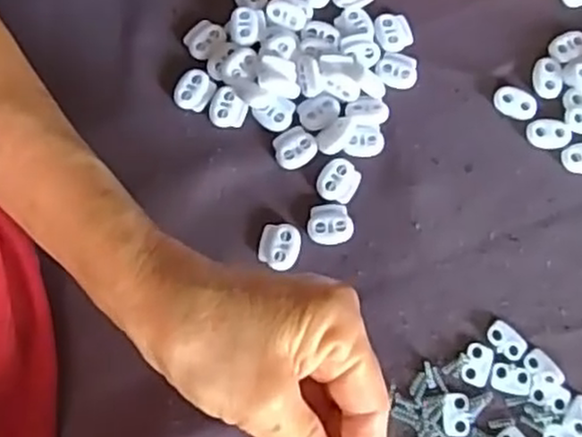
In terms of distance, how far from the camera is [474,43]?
383mm

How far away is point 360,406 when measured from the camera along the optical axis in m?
0.279

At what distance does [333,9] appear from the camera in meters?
0.383

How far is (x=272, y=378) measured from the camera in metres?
0.258

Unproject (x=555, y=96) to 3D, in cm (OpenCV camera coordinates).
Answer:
(14.2, -6.6, 37.8)

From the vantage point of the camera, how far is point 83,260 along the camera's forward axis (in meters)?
0.269

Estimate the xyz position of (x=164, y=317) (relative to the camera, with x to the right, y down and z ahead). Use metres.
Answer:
(-0.044, 0.033, 0.258)

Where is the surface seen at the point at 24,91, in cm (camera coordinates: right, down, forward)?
(-10.6, -5.1, 28.0)

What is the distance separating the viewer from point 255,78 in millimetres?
372

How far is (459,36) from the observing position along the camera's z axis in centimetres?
38.3

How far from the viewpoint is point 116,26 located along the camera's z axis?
382 mm

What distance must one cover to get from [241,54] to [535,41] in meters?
0.162

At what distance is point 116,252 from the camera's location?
0.263 m

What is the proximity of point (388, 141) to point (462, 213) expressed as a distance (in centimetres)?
5.2
